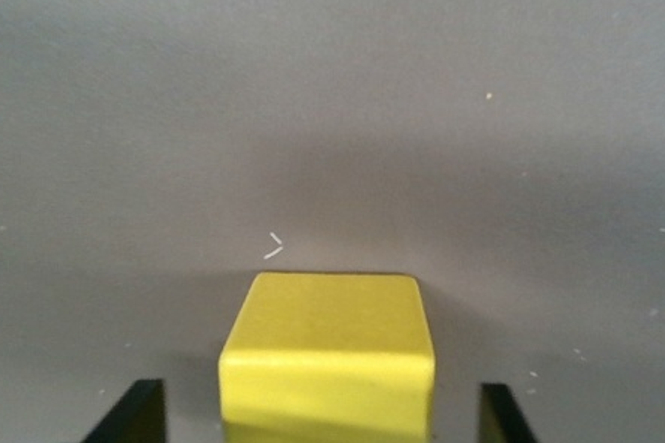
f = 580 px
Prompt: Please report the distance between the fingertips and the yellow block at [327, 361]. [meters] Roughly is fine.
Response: 0.04 meters.

